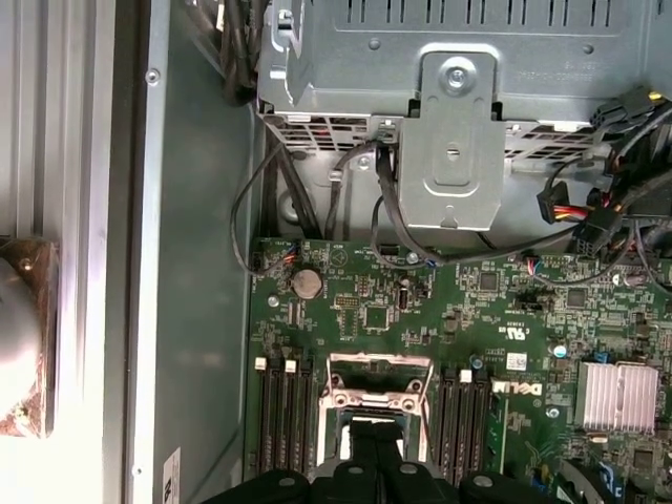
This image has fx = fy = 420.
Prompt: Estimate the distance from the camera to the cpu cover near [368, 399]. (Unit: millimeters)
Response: approx. 281 mm

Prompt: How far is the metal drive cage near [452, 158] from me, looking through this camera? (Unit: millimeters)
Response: approx. 200 mm

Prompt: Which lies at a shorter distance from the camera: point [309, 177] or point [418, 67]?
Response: point [418, 67]

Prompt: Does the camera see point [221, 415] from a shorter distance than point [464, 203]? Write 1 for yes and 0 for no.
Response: 0

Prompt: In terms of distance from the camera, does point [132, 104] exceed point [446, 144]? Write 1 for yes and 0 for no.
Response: 0

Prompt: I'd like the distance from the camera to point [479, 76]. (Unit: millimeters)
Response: approx. 197 mm

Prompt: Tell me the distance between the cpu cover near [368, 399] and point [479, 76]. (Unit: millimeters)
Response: approx. 207 mm

